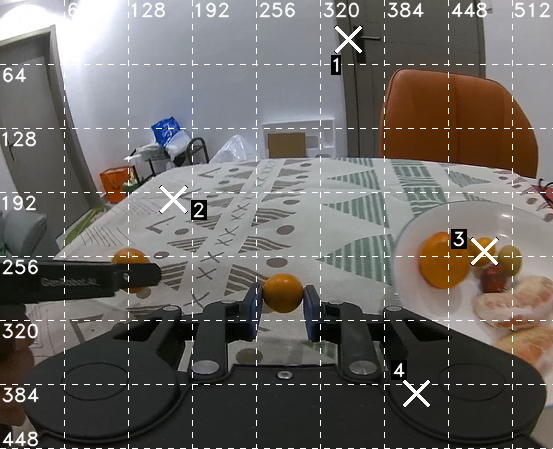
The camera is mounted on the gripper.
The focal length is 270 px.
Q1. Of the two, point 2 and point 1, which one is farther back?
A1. point 1

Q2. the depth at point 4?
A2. 4.3cm

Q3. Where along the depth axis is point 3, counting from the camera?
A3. 17.4cm

